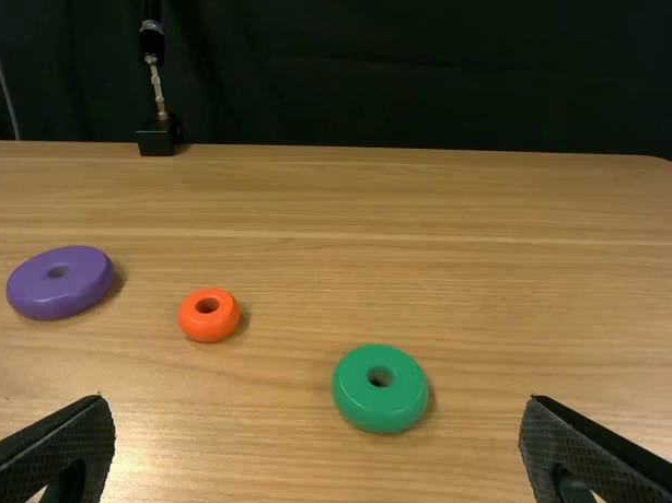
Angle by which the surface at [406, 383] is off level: 1°
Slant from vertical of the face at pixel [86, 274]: 87°
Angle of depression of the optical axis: 35°
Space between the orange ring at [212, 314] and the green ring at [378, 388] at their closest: 83 millimetres
